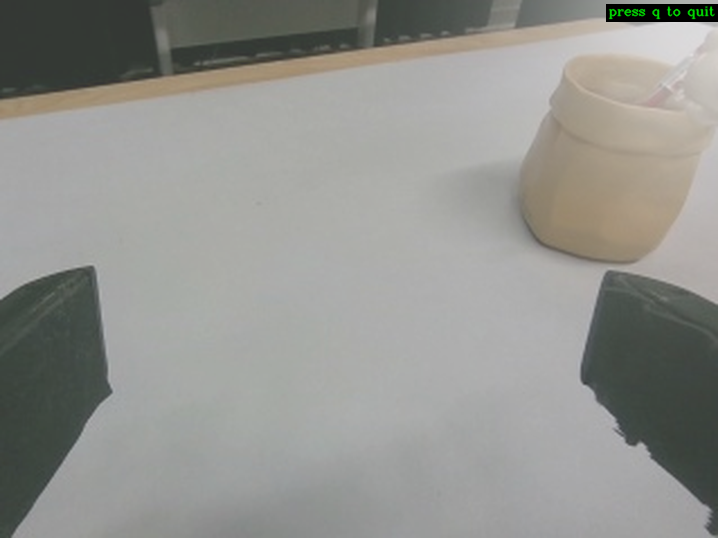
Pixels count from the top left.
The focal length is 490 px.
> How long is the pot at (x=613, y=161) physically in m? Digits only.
0.11
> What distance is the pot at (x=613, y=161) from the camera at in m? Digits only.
0.22
